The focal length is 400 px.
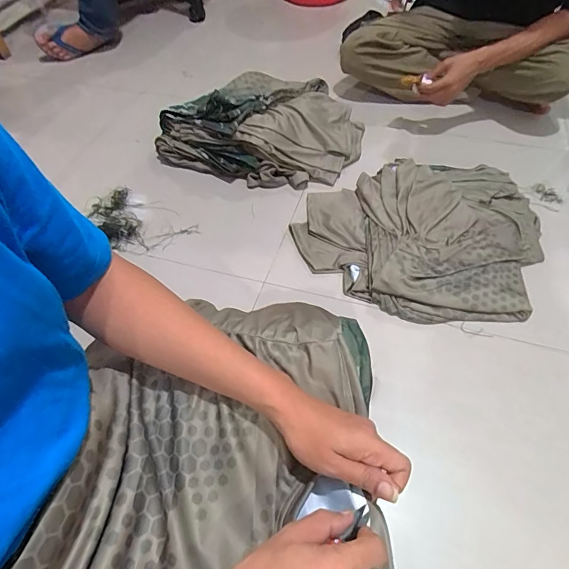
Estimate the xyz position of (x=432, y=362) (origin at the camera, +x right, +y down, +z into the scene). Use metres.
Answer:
(0.245, 0.129, 0.668)

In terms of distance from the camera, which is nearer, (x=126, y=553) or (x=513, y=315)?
(x=126, y=553)

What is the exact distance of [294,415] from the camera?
402 millimetres

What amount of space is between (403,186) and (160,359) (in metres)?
0.610

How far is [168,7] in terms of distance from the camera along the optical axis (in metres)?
1.501

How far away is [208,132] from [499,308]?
0.706m

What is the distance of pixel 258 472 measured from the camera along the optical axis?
1.400 ft

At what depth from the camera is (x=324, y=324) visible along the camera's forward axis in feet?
1.601

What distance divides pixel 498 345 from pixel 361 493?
1.367 ft

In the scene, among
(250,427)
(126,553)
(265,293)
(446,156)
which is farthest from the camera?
(446,156)

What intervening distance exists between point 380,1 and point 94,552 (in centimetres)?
183.8

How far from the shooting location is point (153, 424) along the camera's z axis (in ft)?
1.485

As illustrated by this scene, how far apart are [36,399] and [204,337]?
161mm

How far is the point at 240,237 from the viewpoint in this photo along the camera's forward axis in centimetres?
85.3

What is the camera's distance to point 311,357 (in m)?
0.468

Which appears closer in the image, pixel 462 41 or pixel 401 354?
pixel 401 354

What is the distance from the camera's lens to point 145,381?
1.594ft

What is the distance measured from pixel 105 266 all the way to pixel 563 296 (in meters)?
0.761

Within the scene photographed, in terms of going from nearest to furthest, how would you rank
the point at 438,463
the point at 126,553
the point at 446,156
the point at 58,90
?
the point at 126,553
the point at 438,463
the point at 446,156
the point at 58,90

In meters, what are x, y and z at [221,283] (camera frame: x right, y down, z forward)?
(-0.122, -0.002, 0.783)

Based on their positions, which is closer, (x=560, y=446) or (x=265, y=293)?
(x=560, y=446)

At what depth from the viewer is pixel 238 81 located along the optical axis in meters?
1.076

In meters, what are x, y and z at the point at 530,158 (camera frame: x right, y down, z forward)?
(0.623, -0.319, 1.023)
